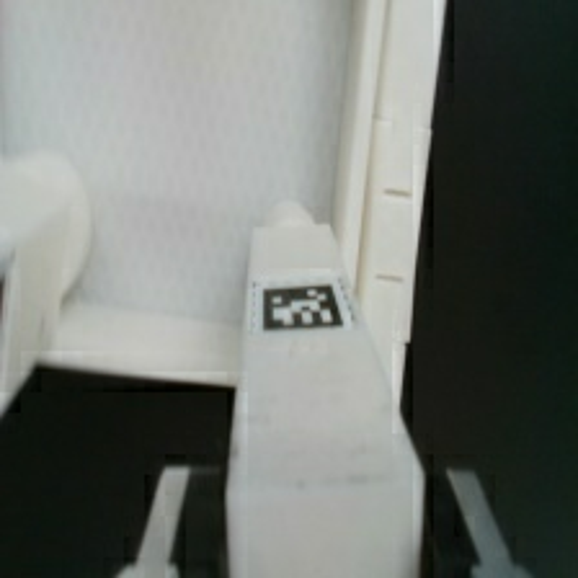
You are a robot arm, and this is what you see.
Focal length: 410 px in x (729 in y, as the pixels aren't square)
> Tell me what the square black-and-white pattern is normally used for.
It is a marker that a camera can read to identify an object and work out its position.
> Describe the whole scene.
A white bar with a square black-and-white marker points away from the camera, in front of a pale, textured surface with a white frame. Another rounded white part is at the left, and the background below and to the right is very dark. The image is somewhat blurry, especially near the bottom.
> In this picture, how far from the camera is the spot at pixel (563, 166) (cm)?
The estimated depth of the spot at pixel (563, 166) from the camera is 20.0 cm.
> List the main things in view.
A white bar with a black-and-white marker, other white parts, a pale textured panel, a dark background
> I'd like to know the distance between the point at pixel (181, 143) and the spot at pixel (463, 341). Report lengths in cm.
The estimated distance from the spot at pixel (463, 341) to the point at pixel (181, 143) is 14.8 cm.
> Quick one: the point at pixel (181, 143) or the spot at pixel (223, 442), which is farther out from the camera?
Seen from the camera, of the spot at pixel (223, 442) and the point at pixel (181, 143) the further one is the spot at pixel (223, 442).
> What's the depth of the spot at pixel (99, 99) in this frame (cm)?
The camera sees the spot at pixel (99, 99) at a depth of 16.9 cm.
